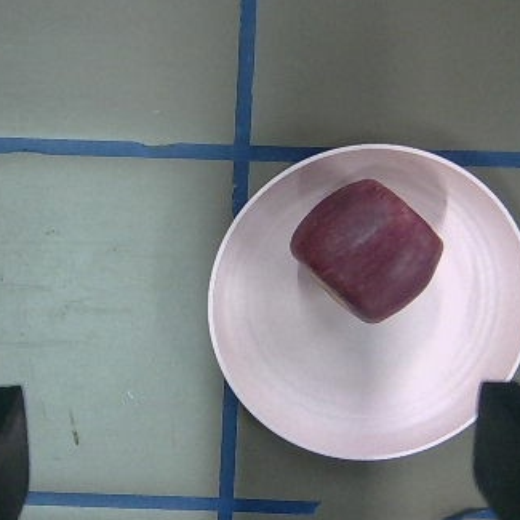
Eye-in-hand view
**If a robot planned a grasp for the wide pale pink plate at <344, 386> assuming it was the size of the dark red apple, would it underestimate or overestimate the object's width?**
Underestimate.

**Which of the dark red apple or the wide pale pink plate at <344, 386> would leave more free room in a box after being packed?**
The dark red apple.

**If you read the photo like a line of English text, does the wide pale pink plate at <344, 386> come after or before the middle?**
After.

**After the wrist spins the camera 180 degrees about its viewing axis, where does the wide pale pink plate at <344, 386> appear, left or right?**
Left.

